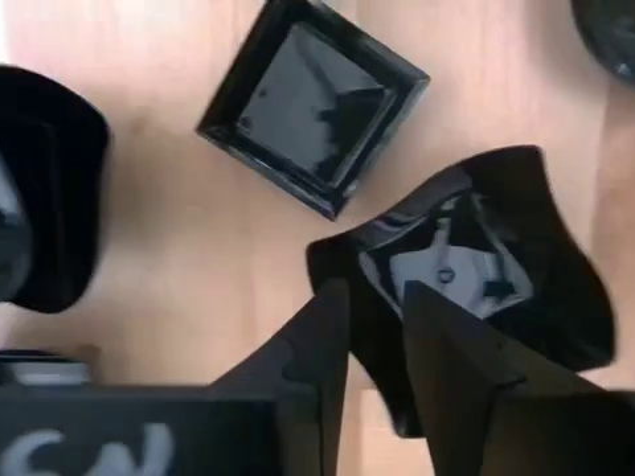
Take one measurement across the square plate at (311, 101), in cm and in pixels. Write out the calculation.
Actual size ~ 6.5 cm
Opposite edges: (260, 173), (358, 27)
Size in the image = sqrt((358 - 260)**2 + (173 - 27)**2) = 176 px
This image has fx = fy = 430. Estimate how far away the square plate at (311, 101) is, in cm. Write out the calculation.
Distance from the camera = focal length * actual size / size in the image = 430 * 6.5 / 176 = 15.9 cm
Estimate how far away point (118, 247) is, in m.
0.193
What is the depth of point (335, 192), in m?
0.173
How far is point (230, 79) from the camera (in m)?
0.161
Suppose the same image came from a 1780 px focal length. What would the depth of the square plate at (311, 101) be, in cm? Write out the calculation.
Distance from the camera = focal length * actual size / size in the image = 1780 * 6.5 / 176 = 65.7 cm
